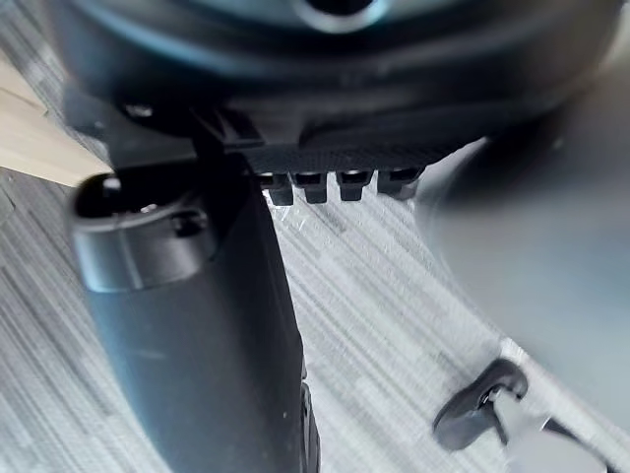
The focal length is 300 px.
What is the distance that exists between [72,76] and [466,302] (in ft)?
1.982

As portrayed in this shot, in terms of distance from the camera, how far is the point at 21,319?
0.688 m

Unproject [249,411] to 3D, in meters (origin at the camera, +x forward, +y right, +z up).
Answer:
(0.059, -0.014, -0.034)

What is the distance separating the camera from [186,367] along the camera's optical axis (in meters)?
0.049

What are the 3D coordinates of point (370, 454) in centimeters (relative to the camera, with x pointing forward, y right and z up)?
(55.3, 9.1, -39.8)

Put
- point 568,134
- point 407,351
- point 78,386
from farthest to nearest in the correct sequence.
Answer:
point 78,386
point 407,351
point 568,134

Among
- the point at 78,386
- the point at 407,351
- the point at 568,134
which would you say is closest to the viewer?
the point at 568,134

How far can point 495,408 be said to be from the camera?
47.6 cm

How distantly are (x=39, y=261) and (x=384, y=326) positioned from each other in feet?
2.629

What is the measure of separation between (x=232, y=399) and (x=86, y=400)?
837 mm

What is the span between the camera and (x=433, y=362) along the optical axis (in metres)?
0.549

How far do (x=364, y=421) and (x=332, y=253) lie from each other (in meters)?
0.321

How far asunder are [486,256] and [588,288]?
2.3 centimetres

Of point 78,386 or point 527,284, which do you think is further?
point 78,386

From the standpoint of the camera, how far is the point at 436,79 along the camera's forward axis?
4.5cm

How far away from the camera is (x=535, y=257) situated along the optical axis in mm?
71

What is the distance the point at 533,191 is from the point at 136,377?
8.8cm

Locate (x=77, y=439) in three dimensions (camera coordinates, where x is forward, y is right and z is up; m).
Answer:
(0.642, -0.540, -0.438)

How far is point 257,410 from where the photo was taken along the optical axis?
0.061 m

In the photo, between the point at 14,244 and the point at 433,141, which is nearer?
the point at 433,141

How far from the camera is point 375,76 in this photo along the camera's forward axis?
1.77 inches

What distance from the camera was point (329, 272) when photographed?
588 millimetres

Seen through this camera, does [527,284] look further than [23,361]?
No
